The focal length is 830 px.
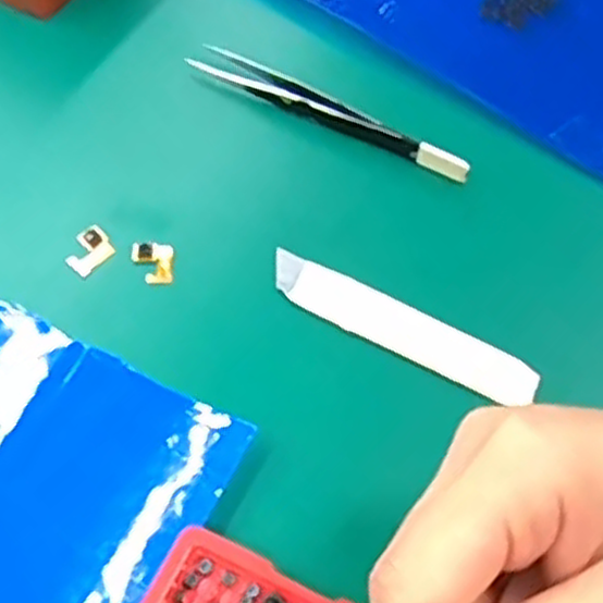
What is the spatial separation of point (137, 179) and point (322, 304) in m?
0.094

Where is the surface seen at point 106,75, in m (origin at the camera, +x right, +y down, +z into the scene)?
(-0.088, -0.101, 0.374)

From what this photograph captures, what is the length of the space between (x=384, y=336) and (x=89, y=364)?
10.5cm

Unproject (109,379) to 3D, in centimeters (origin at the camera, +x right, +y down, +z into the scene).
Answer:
(-6.7, 2.7, 29.1)

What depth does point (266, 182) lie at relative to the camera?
33.4 centimetres

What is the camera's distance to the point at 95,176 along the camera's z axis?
0.335 m

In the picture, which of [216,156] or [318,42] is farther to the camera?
[318,42]

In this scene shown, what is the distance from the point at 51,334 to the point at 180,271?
0.051 meters

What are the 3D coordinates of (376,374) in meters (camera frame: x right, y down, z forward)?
(0.026, 0.026, 0.294)

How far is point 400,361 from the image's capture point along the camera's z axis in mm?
296

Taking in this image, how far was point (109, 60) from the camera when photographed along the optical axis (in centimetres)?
38.0

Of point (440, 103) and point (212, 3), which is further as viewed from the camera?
point (212, 3)

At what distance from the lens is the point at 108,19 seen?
391 mm

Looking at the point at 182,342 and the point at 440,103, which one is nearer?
the point at 182,342

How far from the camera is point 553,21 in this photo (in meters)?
0.386

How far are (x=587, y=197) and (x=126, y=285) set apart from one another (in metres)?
0.187

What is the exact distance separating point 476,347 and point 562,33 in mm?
172

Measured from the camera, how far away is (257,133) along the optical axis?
0.346 metres

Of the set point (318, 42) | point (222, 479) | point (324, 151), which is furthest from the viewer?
point (318, 42)

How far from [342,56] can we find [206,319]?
0.149 meters

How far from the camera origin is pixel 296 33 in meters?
0.383

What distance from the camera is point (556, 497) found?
0.566 ft

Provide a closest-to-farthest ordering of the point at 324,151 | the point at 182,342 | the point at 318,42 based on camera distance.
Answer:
1. the point at 182,342
2. the point at 324,151
3. the point at 318,42
